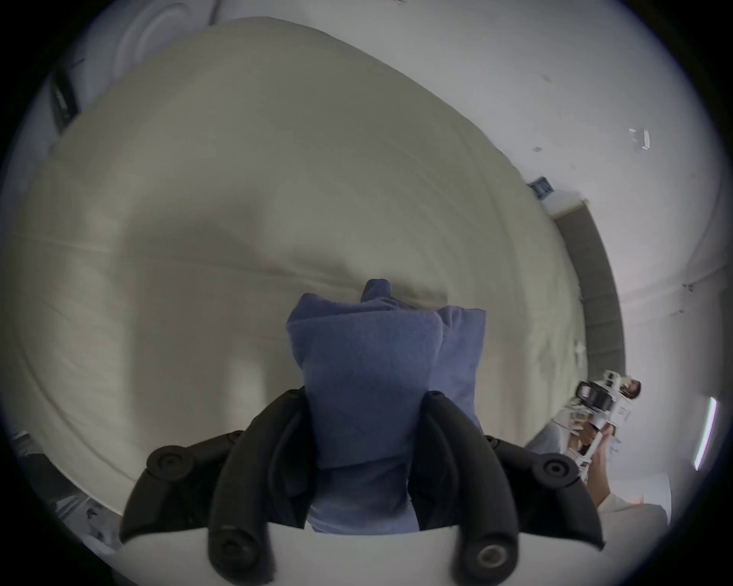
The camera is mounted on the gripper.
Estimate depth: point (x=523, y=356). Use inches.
around 13.7 inches
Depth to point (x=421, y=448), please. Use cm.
around 7.9 centimeters
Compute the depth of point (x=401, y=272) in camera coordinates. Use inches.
around 9.4 inches
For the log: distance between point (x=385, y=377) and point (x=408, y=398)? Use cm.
around 1.5 centimeters
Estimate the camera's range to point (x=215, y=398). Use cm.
around 12.4 centimeters
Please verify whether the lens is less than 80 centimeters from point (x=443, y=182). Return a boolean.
true
